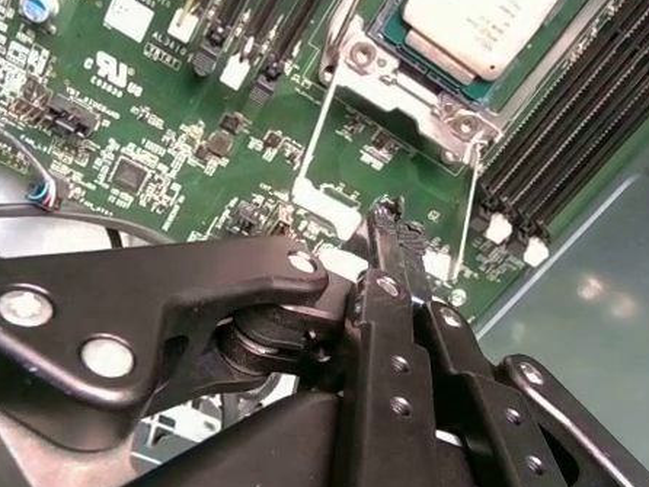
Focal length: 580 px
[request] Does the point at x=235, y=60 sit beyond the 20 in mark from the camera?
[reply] no
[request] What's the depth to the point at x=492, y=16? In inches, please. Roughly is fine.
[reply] 8 in
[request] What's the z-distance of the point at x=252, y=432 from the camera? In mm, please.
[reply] 74 mm
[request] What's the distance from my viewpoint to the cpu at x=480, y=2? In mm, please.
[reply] 190 mm
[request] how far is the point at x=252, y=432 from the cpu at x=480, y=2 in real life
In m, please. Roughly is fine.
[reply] 0.17 m
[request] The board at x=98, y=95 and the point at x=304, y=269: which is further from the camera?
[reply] the board at x=98, y=95
